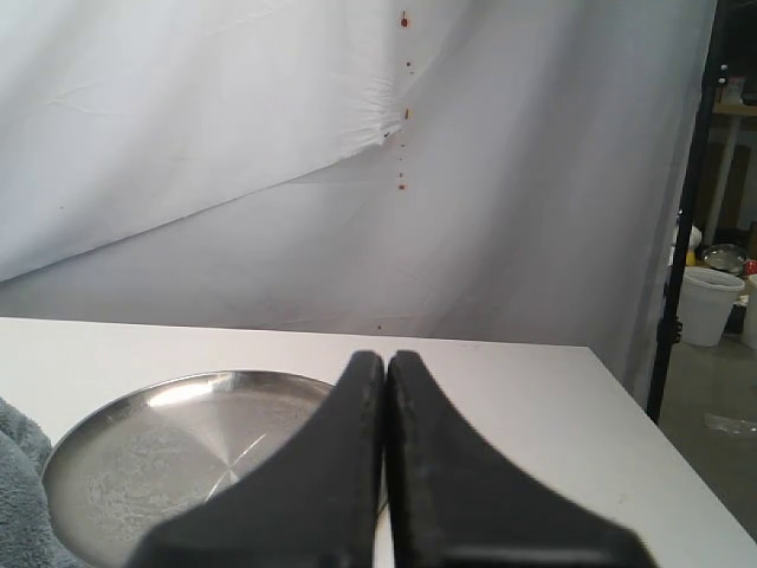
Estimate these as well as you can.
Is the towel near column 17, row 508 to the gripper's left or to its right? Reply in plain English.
My answer: left.
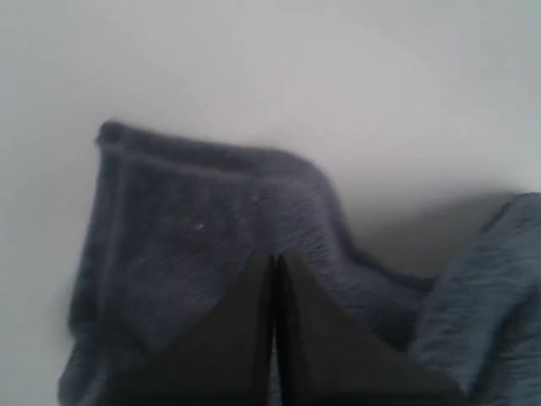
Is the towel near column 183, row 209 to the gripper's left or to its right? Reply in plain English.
My answer: left.
